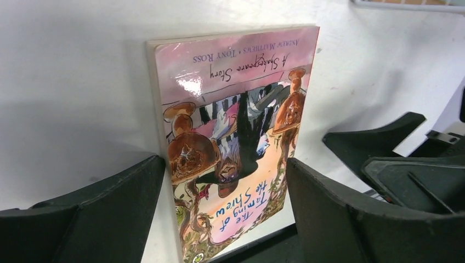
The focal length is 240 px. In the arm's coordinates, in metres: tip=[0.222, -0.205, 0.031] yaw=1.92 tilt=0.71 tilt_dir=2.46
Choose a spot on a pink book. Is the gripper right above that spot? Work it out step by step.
Pink book: pixel (230, 79)
Going straight down, the gripper lands at: (210, 150)
Gap right in the image ≈ 0.015 m
Gap up in the image ≈ 0.045 m
Image right, in the arm's axes = (cos(yaw), sin(yaw)) = (cos(1.92), sin(1.92)) = (-0.342, 0.940)
Image up, in the arm's axes = (-sin(yaw), cos(yaw)) = (-0.940, -0.342)
Move = gap right × image right + gap up × image up = 0.015 × (-0.342, 0.940) + 0.045 × (-0.940, -0.342) = (-0.047, -0.001) m
Goal = tip + move = (0.222, -0.205) + (-0.047, -0.001) = (0.175, -0.206) m
Length of the move = √((-0.047)² + (-0.001)²) = 0.047 m
Lined up (within 0.02 m)? 0.047 ≥ 0.02, so no
